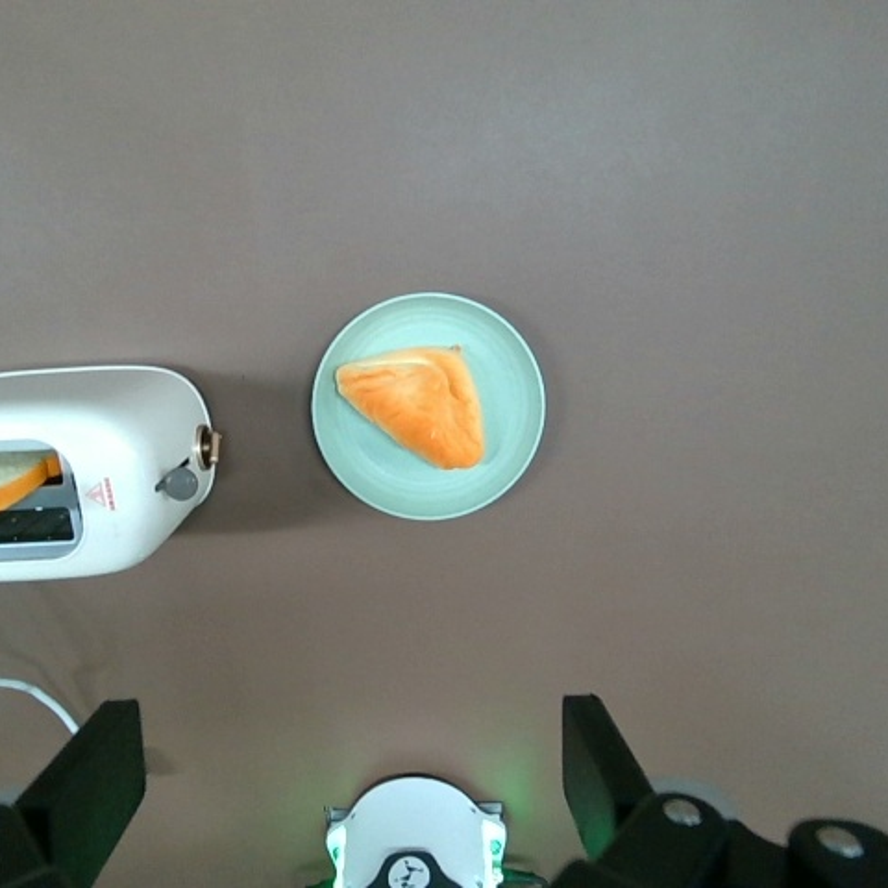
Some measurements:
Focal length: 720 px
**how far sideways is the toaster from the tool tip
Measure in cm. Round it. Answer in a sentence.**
I'd say 18cm left.

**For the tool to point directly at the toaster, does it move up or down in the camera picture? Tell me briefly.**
Up in the wrist-cam view.

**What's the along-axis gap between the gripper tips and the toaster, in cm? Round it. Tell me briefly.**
Approx. 34cm.

